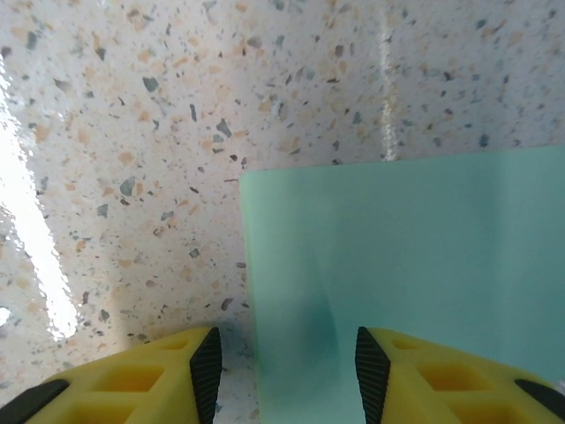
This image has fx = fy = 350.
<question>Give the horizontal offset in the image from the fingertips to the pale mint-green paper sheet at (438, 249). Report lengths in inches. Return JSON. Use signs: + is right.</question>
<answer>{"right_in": 1.8}</answer>
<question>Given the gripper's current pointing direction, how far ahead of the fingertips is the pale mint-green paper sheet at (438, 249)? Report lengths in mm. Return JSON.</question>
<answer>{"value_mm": 23}</answer>
